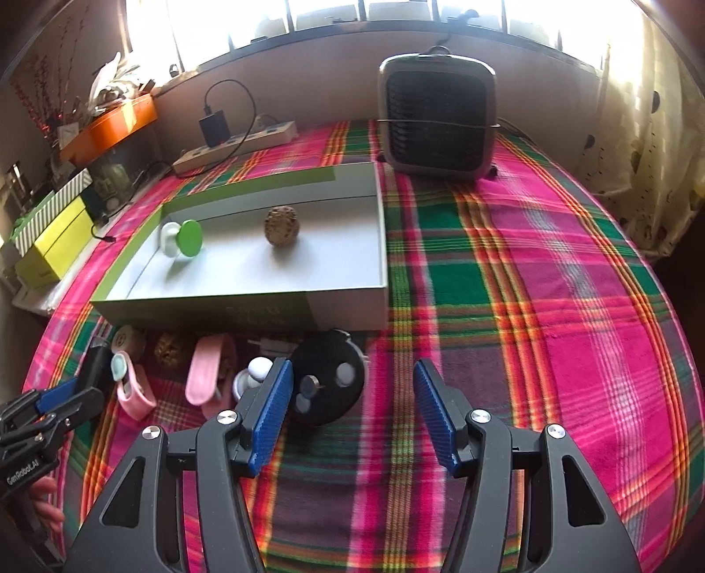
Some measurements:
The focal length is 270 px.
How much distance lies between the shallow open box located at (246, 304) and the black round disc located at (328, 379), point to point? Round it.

6 centimeters

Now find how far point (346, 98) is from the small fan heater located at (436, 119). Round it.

34 centimeters

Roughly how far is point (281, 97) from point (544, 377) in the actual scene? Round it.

60 centimeters

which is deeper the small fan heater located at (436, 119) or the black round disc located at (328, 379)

the small fan heater

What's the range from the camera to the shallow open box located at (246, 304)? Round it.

13 centimeters

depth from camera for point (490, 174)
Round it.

25 centimeters

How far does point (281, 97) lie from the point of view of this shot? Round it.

43 centimeters

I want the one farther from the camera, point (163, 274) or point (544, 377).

point (163, 274)

